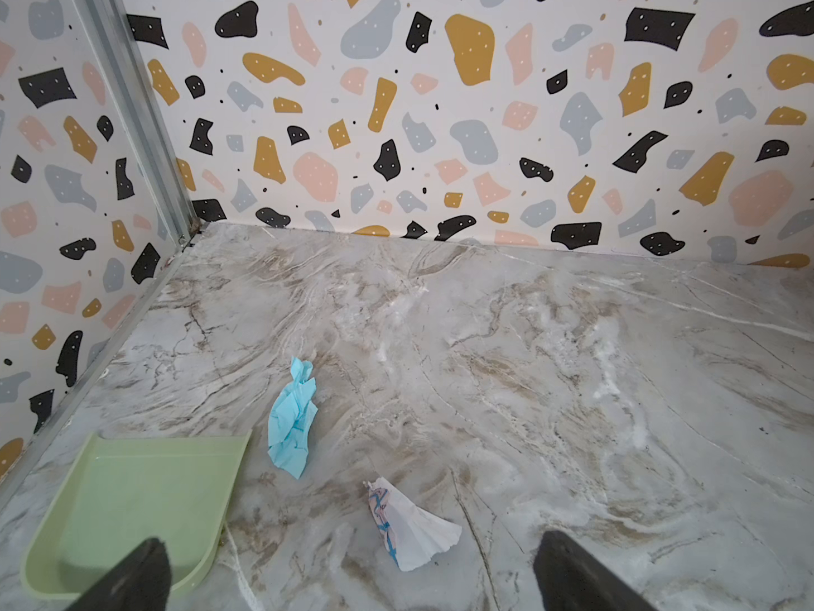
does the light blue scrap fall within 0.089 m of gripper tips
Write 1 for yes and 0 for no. 0
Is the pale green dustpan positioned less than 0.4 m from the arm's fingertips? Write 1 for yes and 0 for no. 1
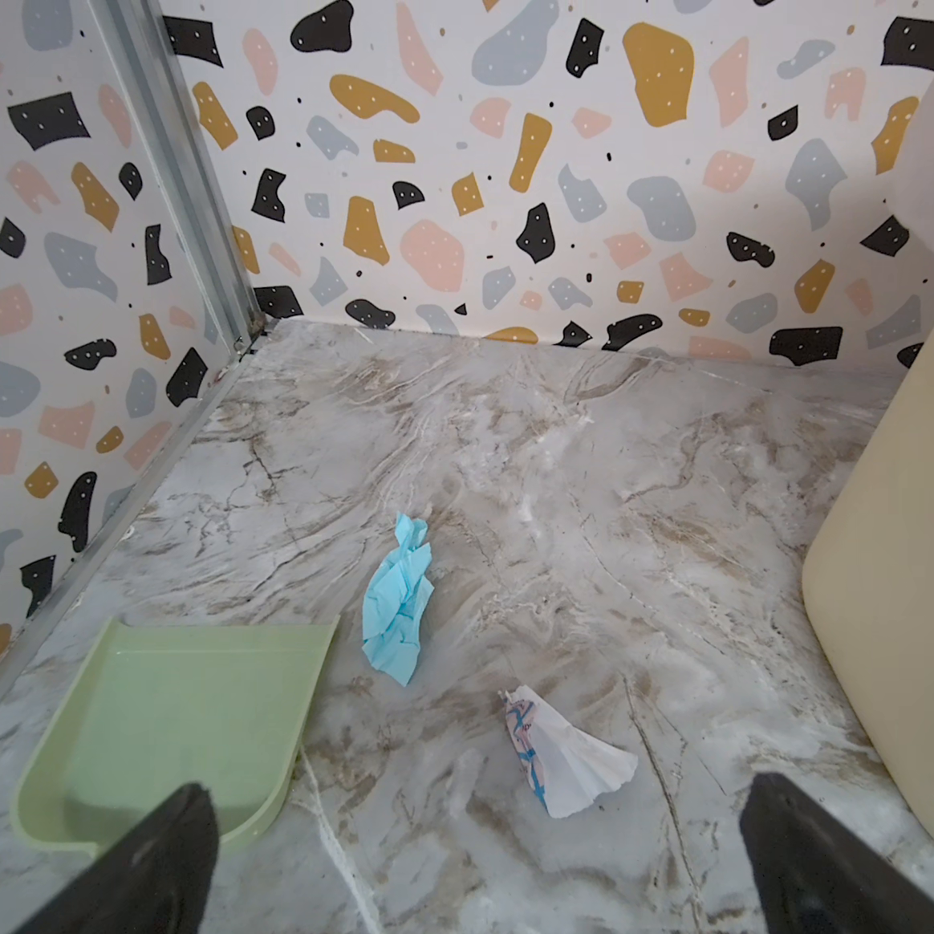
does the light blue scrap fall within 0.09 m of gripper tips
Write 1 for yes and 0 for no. 0
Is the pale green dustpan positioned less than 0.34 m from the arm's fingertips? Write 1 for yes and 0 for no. 1
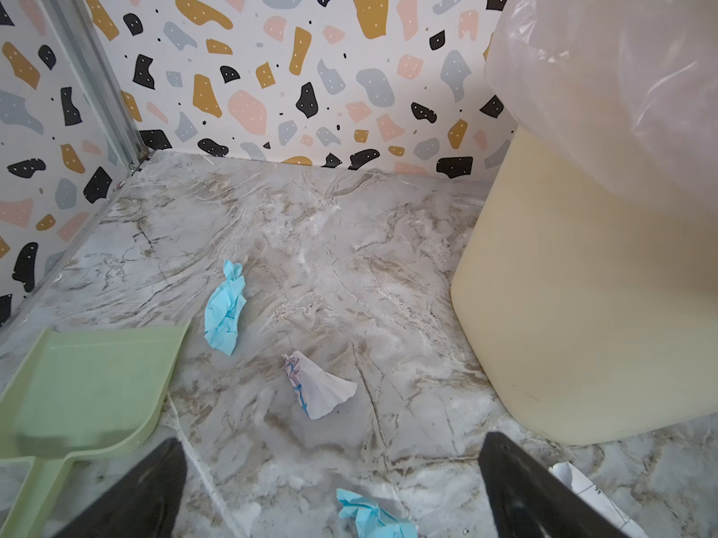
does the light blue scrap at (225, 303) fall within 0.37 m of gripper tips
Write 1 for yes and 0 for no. 1
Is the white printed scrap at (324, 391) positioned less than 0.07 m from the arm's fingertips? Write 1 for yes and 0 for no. 0
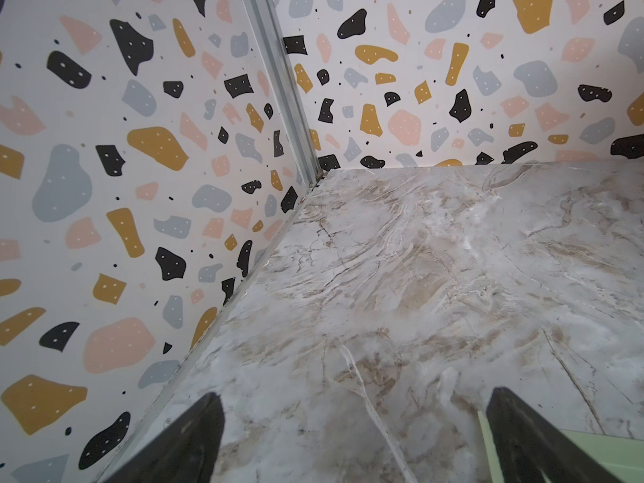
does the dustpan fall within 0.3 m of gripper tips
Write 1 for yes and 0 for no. 1
